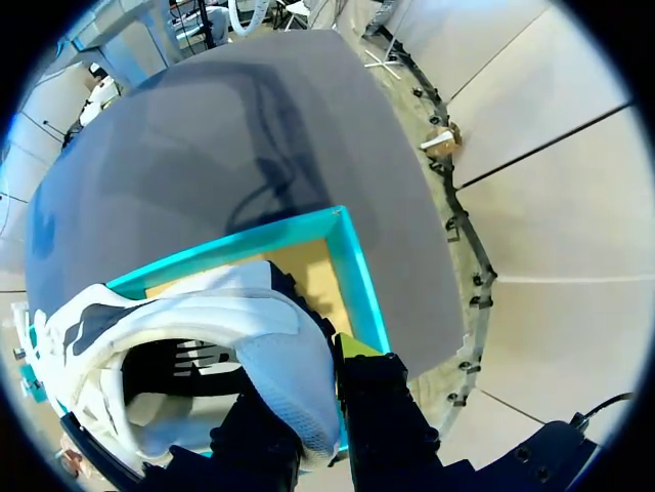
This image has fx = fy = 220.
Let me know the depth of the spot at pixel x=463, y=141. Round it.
Roughly 106 centimetres.
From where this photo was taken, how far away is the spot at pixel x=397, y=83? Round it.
Roughly 134 centimetres.
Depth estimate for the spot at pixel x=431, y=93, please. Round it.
Roughly 132 centimetres.
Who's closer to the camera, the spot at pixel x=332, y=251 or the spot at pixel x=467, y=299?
The spot at pixel x=332, y=251.
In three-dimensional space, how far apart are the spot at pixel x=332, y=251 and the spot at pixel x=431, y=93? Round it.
Roughly 189 centimetres.
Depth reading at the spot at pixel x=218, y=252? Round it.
Roughly 22 centimetres.
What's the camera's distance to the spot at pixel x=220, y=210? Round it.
Roughly 34 centimetres.
